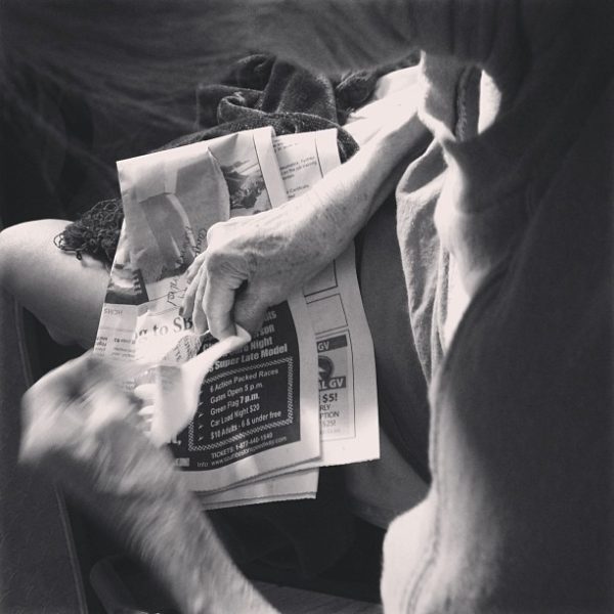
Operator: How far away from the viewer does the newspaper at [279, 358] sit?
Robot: Close to 104.1 centimetres.
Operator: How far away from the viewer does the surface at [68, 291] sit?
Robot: Close to 116.1 centimetres.
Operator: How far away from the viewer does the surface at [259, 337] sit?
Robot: Close to 105.6 centimetres.
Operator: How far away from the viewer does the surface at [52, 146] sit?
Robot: Close to 150.5 centimetres.
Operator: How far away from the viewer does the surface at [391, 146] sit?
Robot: Close to 102.0 centimetres.
